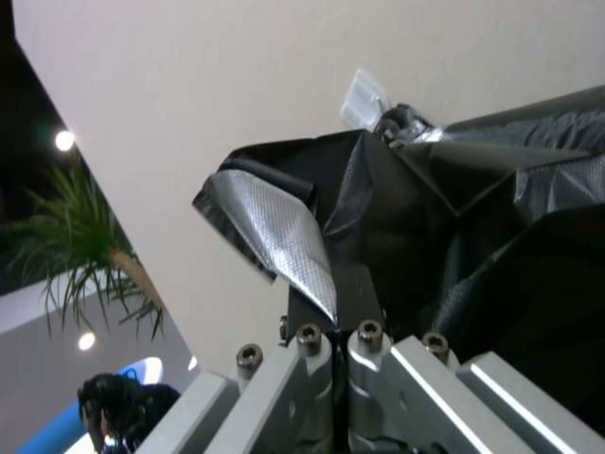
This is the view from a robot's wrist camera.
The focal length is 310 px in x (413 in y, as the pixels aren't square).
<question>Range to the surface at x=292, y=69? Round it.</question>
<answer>0.38 meters</answer>
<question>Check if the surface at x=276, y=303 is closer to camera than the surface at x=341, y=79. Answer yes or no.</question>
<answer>no</answer>
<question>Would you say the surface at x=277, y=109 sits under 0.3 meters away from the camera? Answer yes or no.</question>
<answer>no</answer>
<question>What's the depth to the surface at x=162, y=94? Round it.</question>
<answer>0.59 meters</answer>
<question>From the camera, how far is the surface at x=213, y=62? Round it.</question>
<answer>0.48 meters</answer>
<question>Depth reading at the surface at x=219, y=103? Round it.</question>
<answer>0.49 meters</answer>
